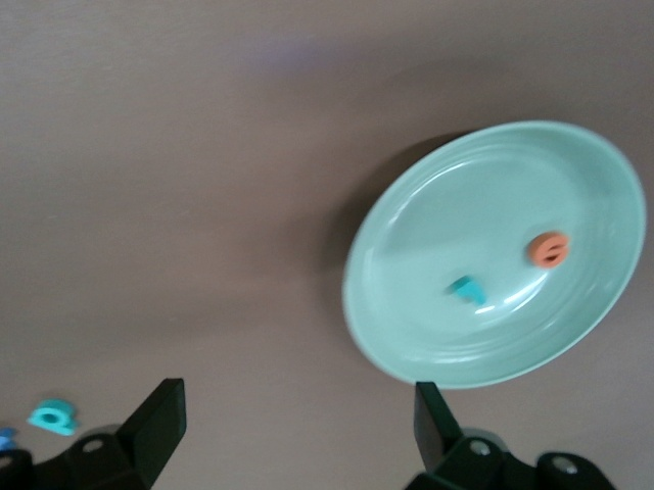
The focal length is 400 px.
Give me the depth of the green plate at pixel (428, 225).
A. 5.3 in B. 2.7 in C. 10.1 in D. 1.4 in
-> C
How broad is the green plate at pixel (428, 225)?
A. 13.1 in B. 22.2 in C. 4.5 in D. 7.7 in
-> D
